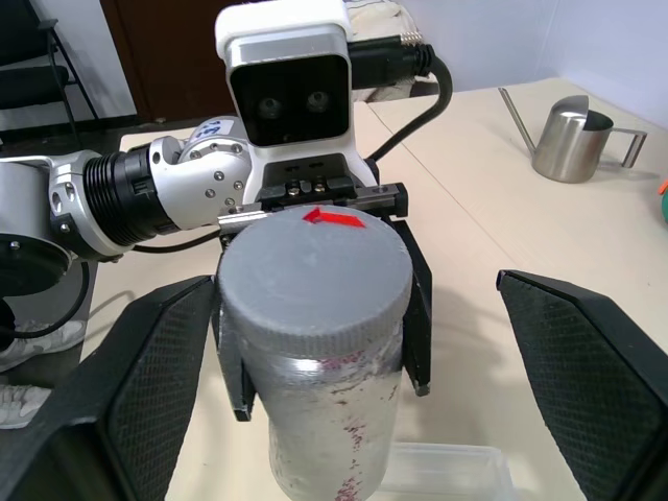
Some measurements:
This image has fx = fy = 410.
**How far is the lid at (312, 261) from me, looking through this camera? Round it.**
0.10 metres

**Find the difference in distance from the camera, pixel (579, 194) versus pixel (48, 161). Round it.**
0.27 metres

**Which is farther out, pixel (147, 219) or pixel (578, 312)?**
pixel (147, 219)

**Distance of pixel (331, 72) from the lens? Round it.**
0.14 metres

